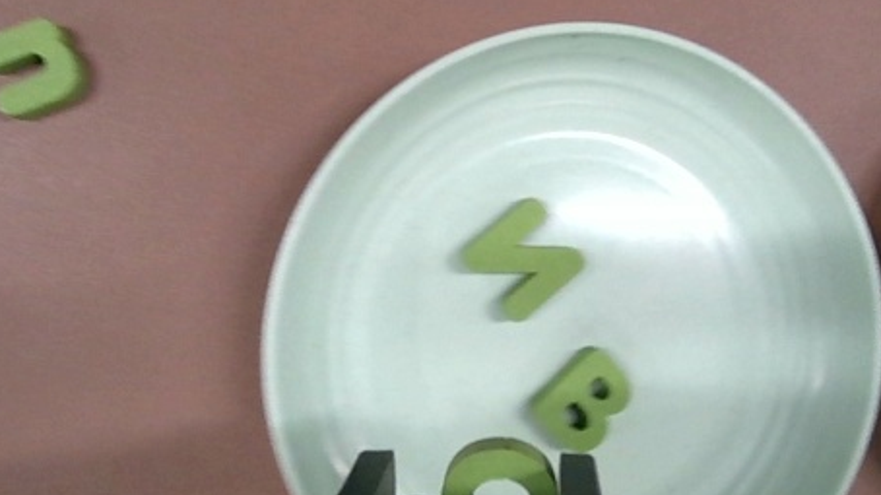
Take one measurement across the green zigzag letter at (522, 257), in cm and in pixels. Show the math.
Physical size ≈ 3.0 cm
Opposite edges: (495, 221), (552, 295)
Size in pixels = √((552 - 495)² + (295 - 221)²) = 93 px
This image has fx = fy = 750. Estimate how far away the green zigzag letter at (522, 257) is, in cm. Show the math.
Distance from the camera = focal length × physical size / size in pixels = 750 × 3.0 / 93 = 24.2 cm
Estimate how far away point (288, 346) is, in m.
0.21
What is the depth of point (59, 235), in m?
0.22
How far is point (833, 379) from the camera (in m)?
0.26
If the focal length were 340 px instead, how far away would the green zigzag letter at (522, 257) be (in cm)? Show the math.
Distance from the camera = focal length × physical size / size in pixels = 340 × 3.0 / 93 = 11.0 cm
